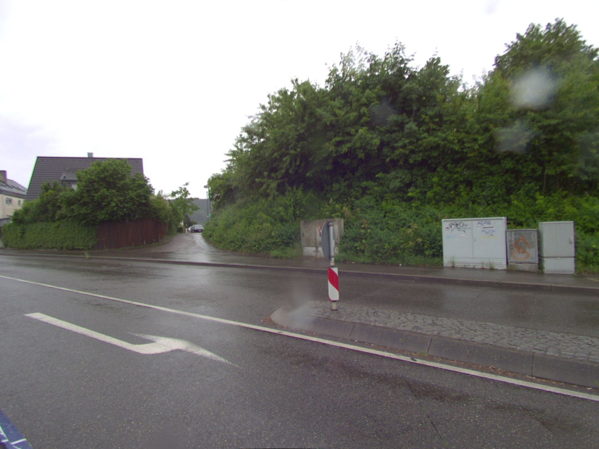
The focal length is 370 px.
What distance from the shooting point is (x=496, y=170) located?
14.6 m

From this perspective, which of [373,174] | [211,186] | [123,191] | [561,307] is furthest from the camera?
[211,186]

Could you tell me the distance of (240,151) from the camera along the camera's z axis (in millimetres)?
22920

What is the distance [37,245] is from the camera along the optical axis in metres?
24.9

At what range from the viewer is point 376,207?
15.7 metres

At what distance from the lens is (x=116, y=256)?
19.1m

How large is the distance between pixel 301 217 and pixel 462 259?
7.50 meters

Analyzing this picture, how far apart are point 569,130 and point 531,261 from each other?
5228 mm

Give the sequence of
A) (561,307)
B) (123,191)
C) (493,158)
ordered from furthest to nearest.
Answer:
(123,191) > (493,158) > (561,307)

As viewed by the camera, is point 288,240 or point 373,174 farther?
point 373,174

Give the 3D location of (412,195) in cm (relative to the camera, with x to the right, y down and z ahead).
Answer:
(456, -113, 1525)

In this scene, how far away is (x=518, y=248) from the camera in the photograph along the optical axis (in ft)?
36.9

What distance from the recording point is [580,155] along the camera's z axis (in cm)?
1319

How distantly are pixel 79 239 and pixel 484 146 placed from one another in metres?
22.5

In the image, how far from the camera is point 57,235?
2338cm

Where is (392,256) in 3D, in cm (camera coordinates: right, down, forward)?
(328, 111, 1341)

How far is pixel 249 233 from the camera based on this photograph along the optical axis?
18681 mm

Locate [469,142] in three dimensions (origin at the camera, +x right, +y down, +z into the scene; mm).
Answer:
(6349, -2980, 14276)

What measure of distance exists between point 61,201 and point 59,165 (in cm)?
1955

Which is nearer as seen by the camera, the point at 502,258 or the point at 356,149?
the point at 502,258

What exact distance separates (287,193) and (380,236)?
26.8 feet

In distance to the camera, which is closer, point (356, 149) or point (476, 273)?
point (476, 273)

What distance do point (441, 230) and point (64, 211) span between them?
21182mm
